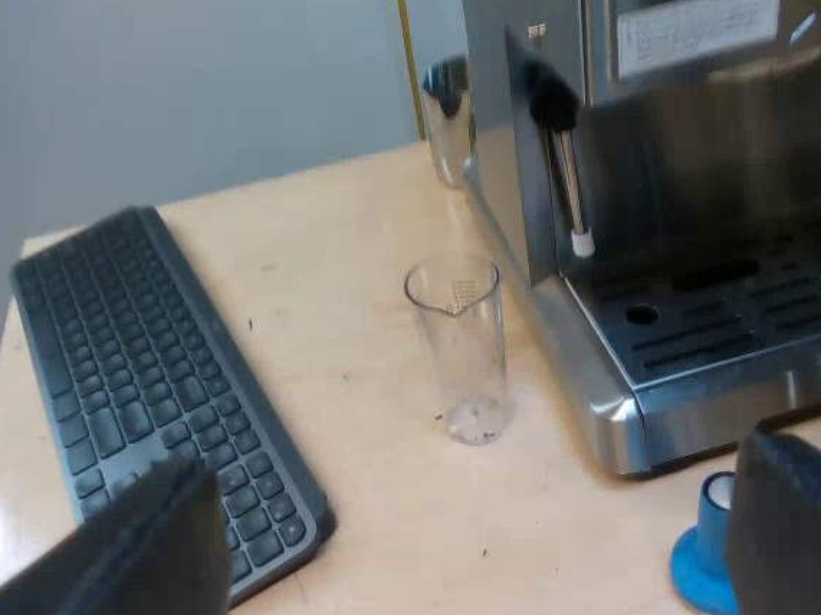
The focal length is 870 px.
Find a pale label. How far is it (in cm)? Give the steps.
Pixel: (695, 19)
Endpoints: (616, 48), (779, 6)
Span in the image = sqrt((779 - 616)^2 + (48 - 6)^2) = 168 px
Real span: about 6.9 cm
Depth = focal length * real span / span in the image = 870 * 6.9 / 168 = 35.7 cm
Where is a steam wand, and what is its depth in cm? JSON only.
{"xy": [571, 191], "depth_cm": 50.5}
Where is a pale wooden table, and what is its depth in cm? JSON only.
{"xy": [344, 220], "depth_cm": 74.5}
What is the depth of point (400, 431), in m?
0.546
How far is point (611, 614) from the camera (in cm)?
43.2
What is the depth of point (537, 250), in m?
0.543
